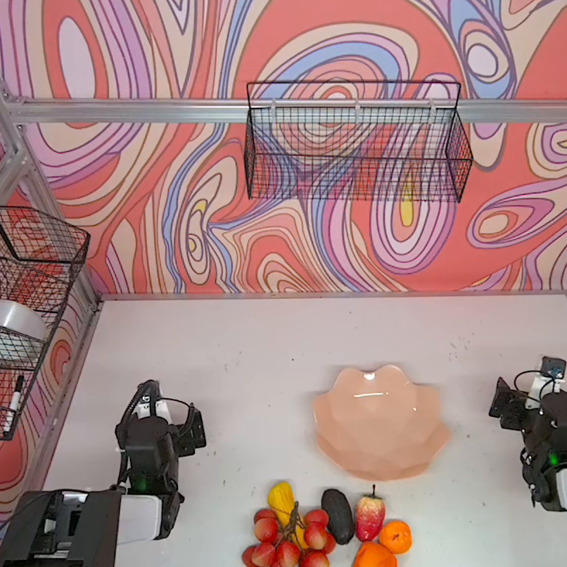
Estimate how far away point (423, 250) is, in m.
1.197
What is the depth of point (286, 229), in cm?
115.5
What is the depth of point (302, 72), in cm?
90.7
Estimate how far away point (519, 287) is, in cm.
127.9
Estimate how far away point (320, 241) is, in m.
1.178
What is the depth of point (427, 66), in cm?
89.8
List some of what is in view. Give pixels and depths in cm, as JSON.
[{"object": "red grape bunch", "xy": [278, 551], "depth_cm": 79.1}, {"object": "red fake strawberry", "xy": [370, 511], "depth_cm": 85.3}, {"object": "orange fake persimmon", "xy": [374, 564], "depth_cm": 78.3}, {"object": "small orange tangerine", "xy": [395, 535], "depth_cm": 83.2}, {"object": "yellow fake mango", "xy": [281, 497], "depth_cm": 87.1}, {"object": "dark fake avocado", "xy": [341, 521], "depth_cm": 84.5}]
